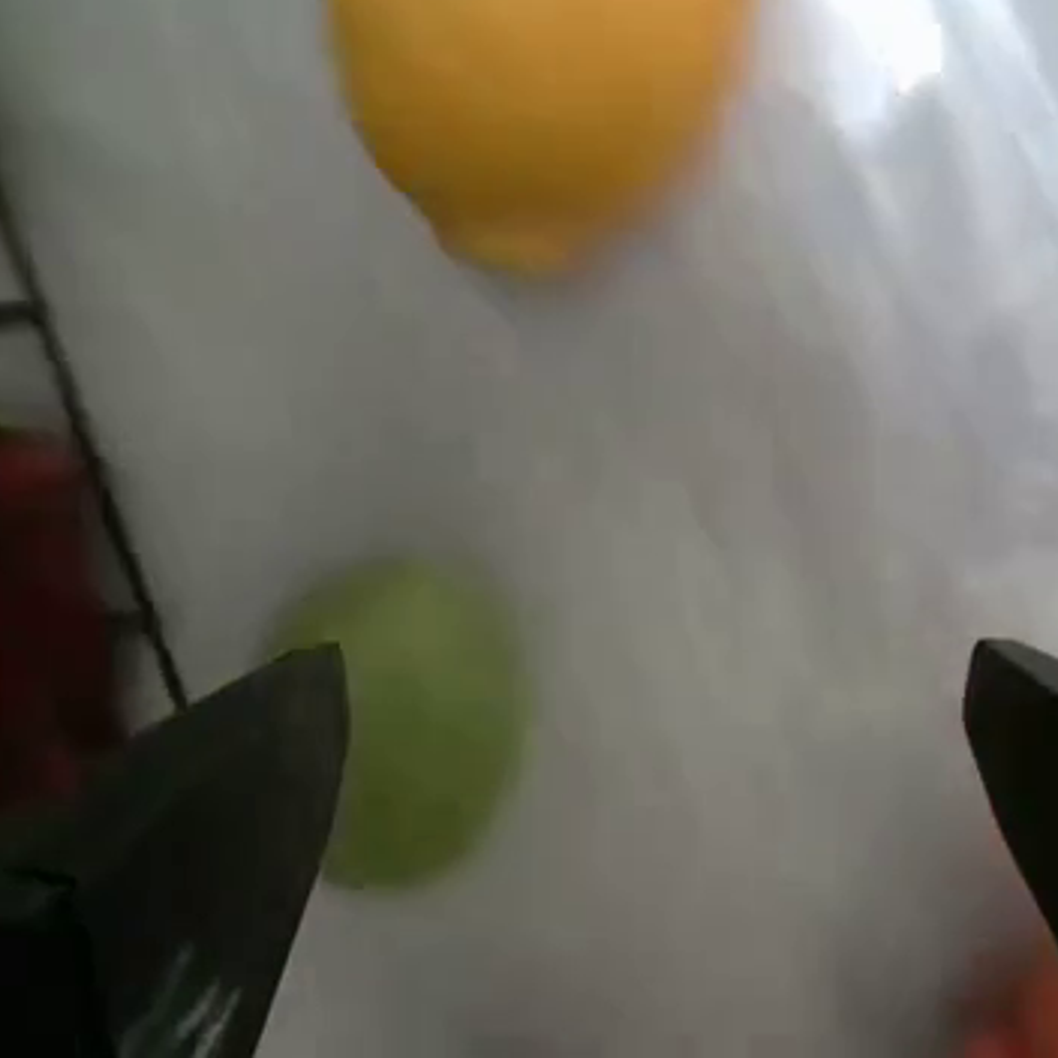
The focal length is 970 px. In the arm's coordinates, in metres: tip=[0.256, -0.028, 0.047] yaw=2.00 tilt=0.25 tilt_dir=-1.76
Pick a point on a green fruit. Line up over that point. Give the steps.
Green fruit: pixel (392, 713)
Where the gripper would land: (695, 572)
Gap right in the image ≈ -0.053 m
Gap up in the image ≈ -0.029 m
Image right, in the arm's axes = (cos(yaw), sin(yaw)) = (cos(2.00), sin(2.00)) = (-0.416, 0.909)
Image up, in the arm's axes = (-sin(yaw), cos(yaw)) = (-0.909, -0.416)
Move = gap right · image right + gap up · image up = -0.053 · (-0.416, 0.909) + (-0.029) · (-0.909, -0.416) = (0.048, -0.036) m
New position = tip + move = (0.256, -0.028) + (0.048, -0.036) = (0.304, -0.064) m
Length of the move = √(0.048² + (-0.036)²) = 0.060 m
Lined up to begin with (within 0.02 m)? 0.060 ≥ 0.02, so no
